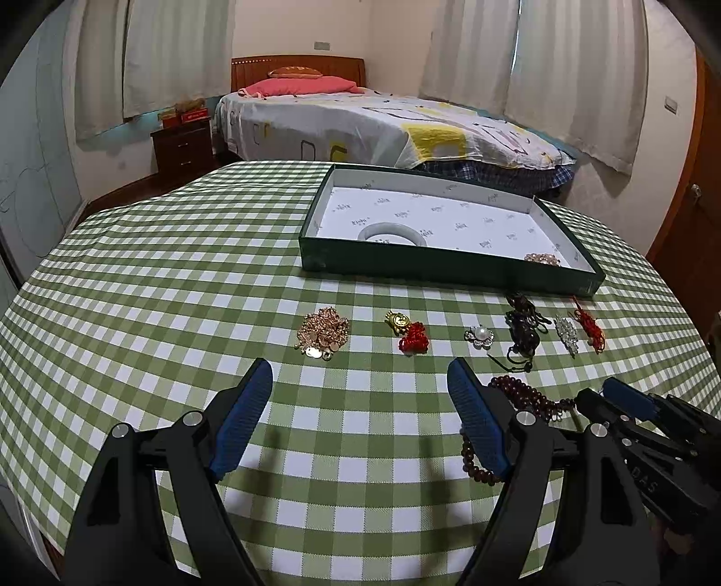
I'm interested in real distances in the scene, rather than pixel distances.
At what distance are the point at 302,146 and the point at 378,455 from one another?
0.929 m

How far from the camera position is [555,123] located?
1.115 meters

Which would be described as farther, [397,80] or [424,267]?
[397,80]

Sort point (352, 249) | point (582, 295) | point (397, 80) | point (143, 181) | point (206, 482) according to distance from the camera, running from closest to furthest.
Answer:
1. point (206, 482)
2. point (352, 249)
3. point (582, 295)
4. point (143, 181)
5. point (397, 80)

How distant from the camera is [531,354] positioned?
18.3 centimetres

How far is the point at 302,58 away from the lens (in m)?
1.806

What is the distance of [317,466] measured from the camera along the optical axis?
0.123m

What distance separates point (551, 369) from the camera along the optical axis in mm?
174

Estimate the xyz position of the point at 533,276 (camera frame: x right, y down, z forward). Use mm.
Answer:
(163, -14, 227)

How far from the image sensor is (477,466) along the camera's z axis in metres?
0.123

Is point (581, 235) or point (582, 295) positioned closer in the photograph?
point (582, 295)

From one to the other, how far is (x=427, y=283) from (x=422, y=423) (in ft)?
0.418

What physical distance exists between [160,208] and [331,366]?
0.365 m

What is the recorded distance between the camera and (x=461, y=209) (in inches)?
14.21

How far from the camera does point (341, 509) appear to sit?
10.6cm

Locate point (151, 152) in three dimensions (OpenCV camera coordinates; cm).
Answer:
(-171.7, -113.1, 157.1)

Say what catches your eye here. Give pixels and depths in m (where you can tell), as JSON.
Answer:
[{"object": "green box", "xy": [451, 271], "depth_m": 0.230}, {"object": "red knot", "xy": [408, 334], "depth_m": 0.184}, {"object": "gold coin chain", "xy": [323, 331]}, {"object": "pale bangle", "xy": [394, 230]}]

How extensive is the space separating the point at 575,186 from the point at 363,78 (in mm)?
2264
